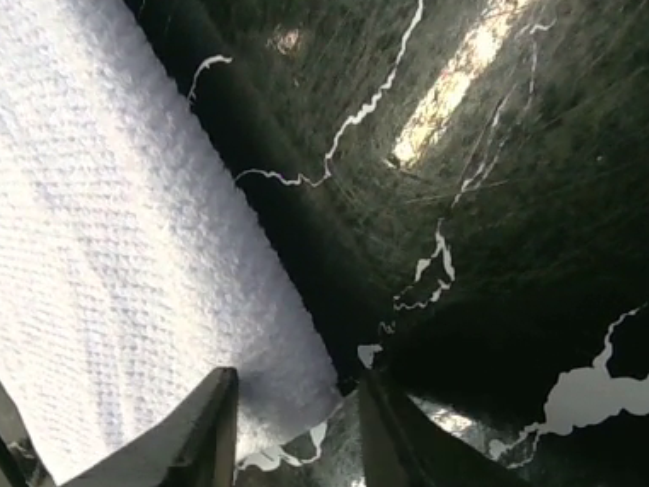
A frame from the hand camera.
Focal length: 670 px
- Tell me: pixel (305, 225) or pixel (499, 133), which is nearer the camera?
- pixel (499, 133)
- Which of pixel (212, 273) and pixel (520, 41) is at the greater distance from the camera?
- pixel (212, 273)
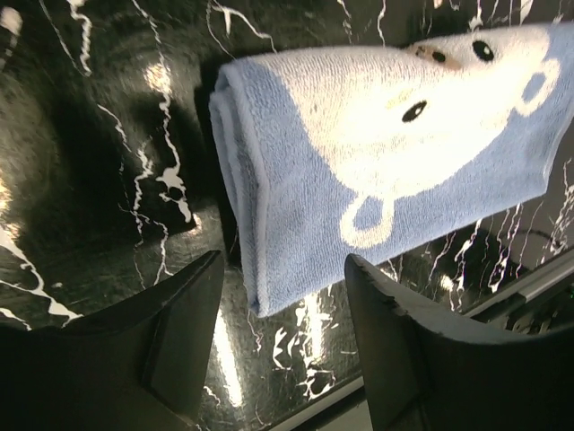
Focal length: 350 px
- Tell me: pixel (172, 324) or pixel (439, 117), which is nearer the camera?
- pixel (172, 324)
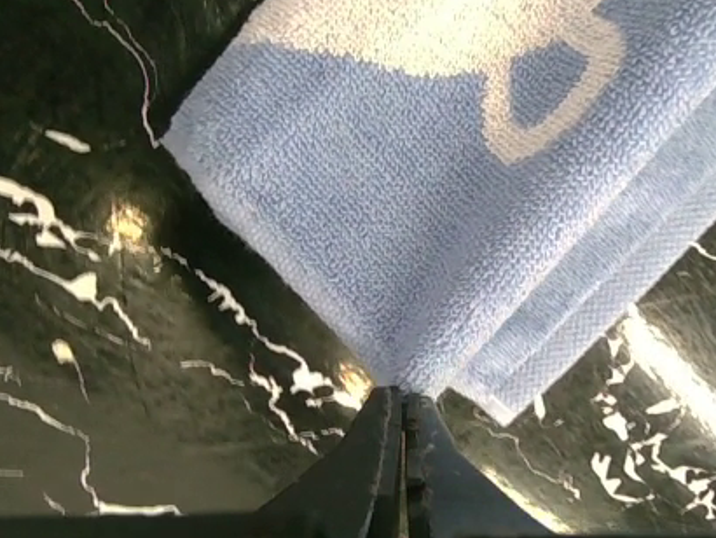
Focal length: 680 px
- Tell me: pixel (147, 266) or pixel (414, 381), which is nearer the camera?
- pixel (414, 381)
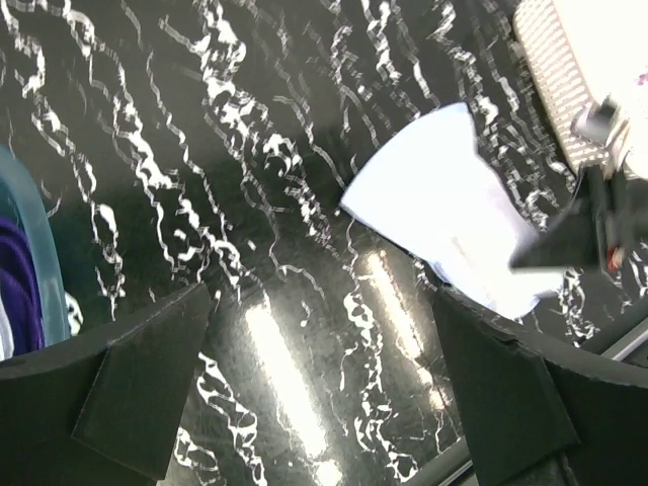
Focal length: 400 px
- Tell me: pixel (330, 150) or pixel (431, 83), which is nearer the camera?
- pixel (330, 150)
